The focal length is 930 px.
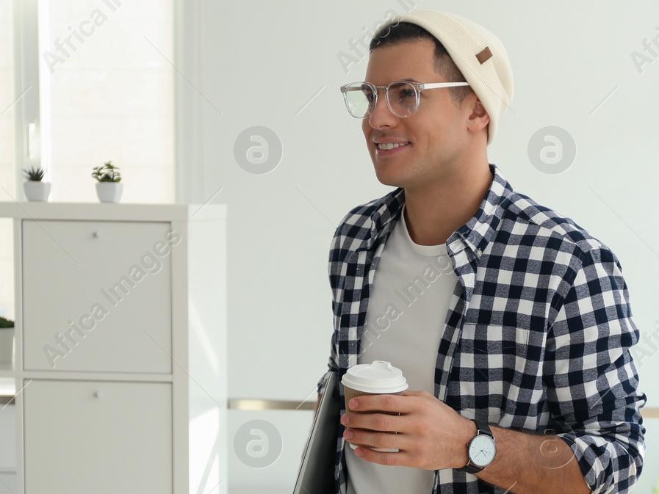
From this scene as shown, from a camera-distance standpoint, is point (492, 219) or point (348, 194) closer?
point (492, 219)

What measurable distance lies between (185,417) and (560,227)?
1.44 metres

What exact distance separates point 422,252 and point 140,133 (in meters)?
3.06

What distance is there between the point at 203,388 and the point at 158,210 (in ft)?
1.73

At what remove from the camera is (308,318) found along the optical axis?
4190mm

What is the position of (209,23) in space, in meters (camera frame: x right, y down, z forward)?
(-0.53, -0.99, 4.23)

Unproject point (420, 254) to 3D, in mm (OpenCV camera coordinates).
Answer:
(149, 12, 1508)

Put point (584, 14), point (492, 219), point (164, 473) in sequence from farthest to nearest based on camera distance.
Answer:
point (584, 14), point (164, 473), point (492, 219)

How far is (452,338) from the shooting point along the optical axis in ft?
4.50

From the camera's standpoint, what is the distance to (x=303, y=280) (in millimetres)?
4189

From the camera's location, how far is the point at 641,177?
404cm

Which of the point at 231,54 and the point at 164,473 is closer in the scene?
the point at 164,473

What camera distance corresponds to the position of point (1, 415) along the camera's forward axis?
4.05 meters

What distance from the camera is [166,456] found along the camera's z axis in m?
2.54

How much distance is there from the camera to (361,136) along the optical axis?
408cm

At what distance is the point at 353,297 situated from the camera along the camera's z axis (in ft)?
5.07

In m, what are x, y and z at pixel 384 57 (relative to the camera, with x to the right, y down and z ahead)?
(0.09, -0.30, 1.47)

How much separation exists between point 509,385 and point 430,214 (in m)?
0.32

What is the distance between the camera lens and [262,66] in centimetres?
419

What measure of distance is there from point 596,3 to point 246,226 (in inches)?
72.2

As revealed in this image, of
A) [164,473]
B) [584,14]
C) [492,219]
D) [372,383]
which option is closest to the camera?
[372,383]

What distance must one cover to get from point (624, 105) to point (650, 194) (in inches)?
16.3
